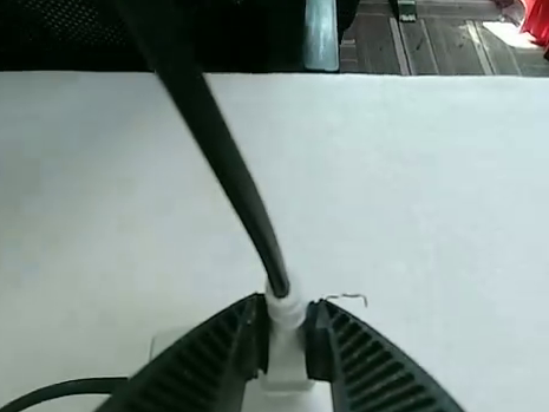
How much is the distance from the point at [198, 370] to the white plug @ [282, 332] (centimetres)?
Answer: The distance is about 2.6 centimetres.
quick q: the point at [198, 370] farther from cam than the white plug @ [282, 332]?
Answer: No.
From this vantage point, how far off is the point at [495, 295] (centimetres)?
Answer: Roughly 23.4 centimetres from the viewpoint.
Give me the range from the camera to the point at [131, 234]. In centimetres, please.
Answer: 25.2 centimetres, roughly.
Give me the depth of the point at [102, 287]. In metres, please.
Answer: 0.236 metres or so.
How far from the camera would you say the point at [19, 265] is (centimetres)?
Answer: Somewhere near 24.3 centimetres.
